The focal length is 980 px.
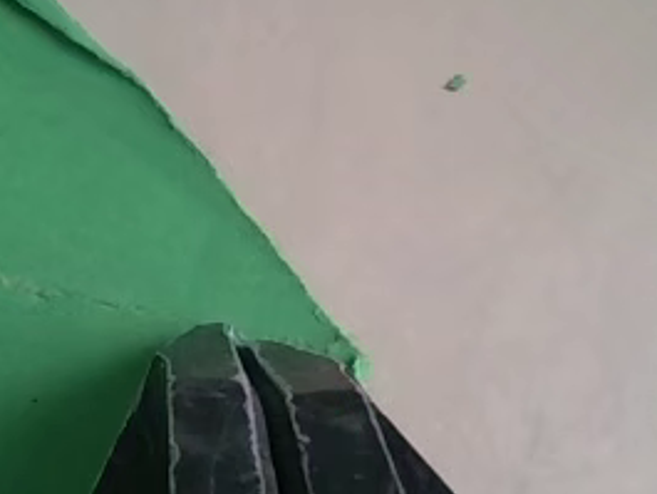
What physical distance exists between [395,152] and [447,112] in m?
0.01

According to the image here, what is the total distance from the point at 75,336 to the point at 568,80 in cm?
7.8

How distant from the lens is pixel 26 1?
130mm

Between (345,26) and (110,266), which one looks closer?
(110,266)

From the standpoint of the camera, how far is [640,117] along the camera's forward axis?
141 millimetres

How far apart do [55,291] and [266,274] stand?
0.03 metres

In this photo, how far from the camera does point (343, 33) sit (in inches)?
5.37

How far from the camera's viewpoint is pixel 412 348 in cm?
11.4

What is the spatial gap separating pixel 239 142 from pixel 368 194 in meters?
0.02

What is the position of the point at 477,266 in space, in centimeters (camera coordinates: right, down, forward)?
(1.7, 0.2, 12.2)

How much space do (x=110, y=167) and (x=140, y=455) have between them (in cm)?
5.5

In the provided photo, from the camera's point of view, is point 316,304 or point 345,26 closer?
point 316,304

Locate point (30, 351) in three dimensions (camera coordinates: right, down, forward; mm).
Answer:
(-33, 11, 103)

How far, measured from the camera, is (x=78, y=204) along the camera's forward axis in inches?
4.50

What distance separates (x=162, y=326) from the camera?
109mm

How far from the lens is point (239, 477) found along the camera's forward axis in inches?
2.67

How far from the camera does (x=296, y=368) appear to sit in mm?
90

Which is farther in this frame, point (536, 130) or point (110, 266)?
point (536, 130)

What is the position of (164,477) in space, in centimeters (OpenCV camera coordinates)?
(-1.1, 1.6, 6.7)

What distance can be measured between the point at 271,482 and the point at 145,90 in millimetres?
69

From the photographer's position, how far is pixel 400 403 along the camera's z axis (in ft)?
0.36
